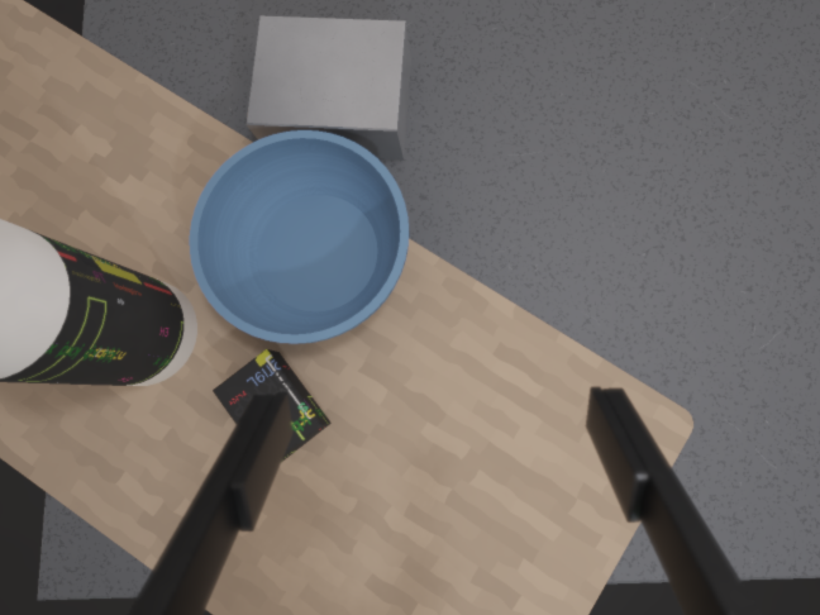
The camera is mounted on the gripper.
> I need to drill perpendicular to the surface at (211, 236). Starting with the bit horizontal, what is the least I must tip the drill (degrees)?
16°
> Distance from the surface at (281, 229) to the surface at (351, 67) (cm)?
10.1 cm
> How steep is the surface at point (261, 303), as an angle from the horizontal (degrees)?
54°
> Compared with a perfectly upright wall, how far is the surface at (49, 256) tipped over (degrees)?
0°
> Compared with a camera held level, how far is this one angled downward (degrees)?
79°
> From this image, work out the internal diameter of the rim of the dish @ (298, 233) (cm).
10.7 cm
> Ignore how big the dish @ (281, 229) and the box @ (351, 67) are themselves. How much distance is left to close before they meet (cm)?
0.5 cm
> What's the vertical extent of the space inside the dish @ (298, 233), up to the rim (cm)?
3.7 cm
